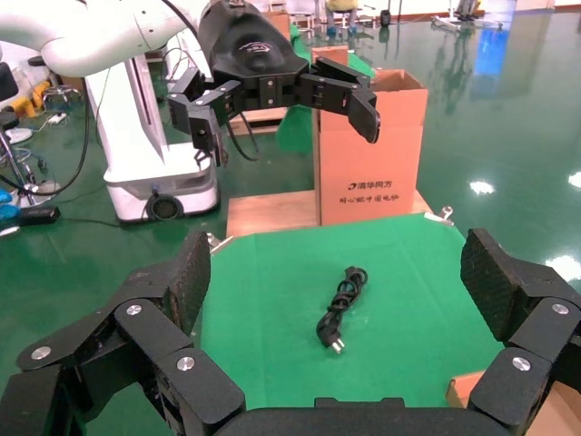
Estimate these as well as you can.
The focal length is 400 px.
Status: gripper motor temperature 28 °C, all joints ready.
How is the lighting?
Bright, with glare on the floor
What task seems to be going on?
Robot picking up a bundled cable
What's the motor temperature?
The gripper motor is at 28 °C.
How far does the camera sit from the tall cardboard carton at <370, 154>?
approximately 4.9 feet
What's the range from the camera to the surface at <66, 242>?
approximately 6.9 feet
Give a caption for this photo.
A robot's gripper hovers over a coiled black power cord on a green surface.
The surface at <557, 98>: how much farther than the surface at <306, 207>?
approximately 3.2 feet
